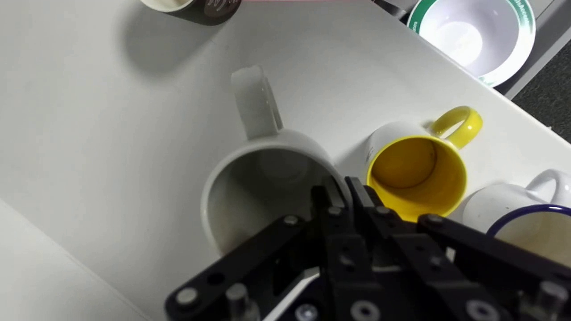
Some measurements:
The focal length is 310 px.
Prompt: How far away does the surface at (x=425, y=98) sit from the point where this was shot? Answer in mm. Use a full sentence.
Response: Measured from the camera, the surface at (x=425, y=98) is 331 millimetres away.

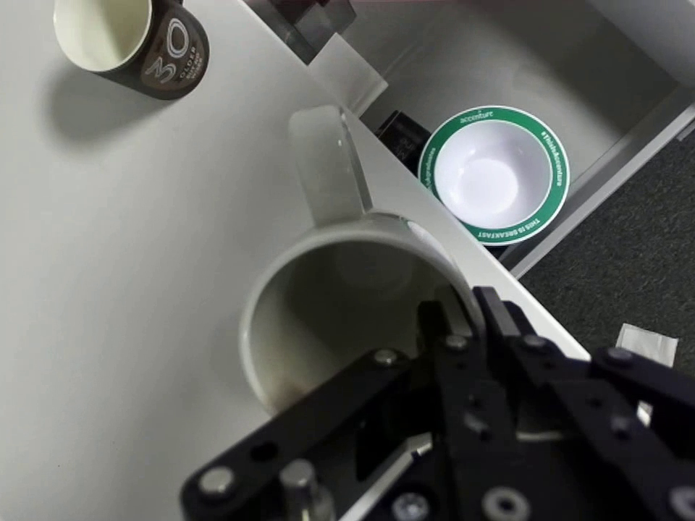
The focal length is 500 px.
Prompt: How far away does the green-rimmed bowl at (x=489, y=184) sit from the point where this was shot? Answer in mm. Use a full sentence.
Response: Measured from the camera, the green-rimmed bowl at (x=489, y=184) is 592 millimetres away.

